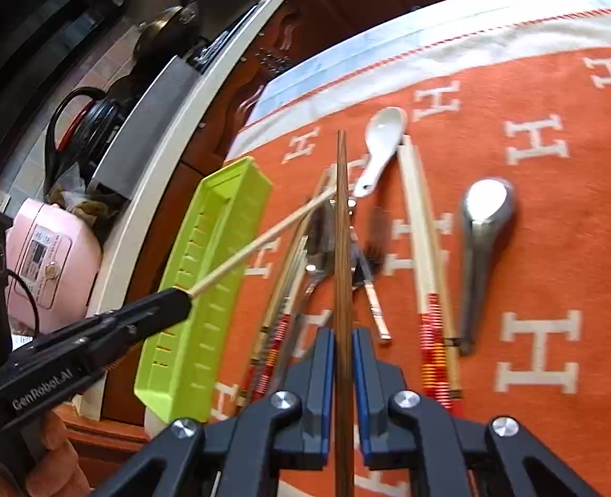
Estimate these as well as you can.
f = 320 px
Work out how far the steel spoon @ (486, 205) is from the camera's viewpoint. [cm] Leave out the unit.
17
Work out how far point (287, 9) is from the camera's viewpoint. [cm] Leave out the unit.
82
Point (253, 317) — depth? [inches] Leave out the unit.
12
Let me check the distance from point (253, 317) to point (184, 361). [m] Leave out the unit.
0.08
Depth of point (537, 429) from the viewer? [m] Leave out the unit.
0.11
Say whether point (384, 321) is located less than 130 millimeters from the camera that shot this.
no
